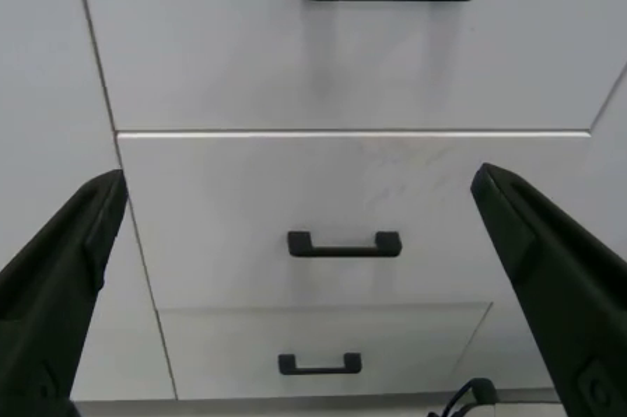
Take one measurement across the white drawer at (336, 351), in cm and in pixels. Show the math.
True size ≈ 35.5 cm
Edge pixels: (169, 355), (463, 348)
Size in the image = √((463 - 169)² + (355 - 348)²) = 294 px
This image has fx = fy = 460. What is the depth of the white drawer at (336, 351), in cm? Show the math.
Distance from the camera = focal length · true size / size in the image = 460 · 35.5 / 294 = 55.5 cm
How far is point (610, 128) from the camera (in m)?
0.354
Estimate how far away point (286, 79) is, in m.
0.313
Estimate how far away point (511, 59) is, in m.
0.313
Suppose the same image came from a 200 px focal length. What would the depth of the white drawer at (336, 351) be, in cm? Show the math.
Distance from the camera = focal length · true size / size in the image = 200 · 35.5 / 294 = 24.1 cm
